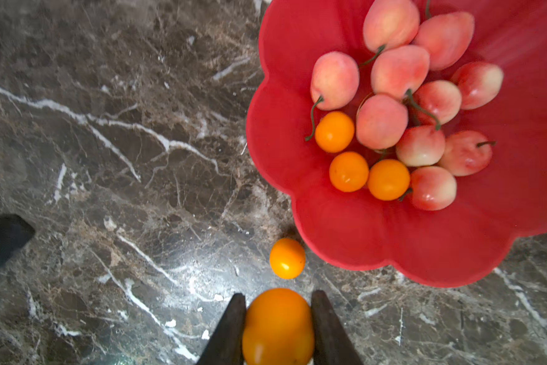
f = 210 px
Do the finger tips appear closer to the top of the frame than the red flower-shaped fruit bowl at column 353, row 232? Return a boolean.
false
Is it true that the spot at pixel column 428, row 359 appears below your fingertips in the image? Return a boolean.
true
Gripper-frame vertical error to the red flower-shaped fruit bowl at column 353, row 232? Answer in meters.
0.023 meters down
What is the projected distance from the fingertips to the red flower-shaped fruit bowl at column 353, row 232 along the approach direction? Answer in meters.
~0.078 meters
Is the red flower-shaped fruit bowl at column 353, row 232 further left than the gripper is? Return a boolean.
false
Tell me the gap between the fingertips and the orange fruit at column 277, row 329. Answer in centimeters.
~1.7 centimeters
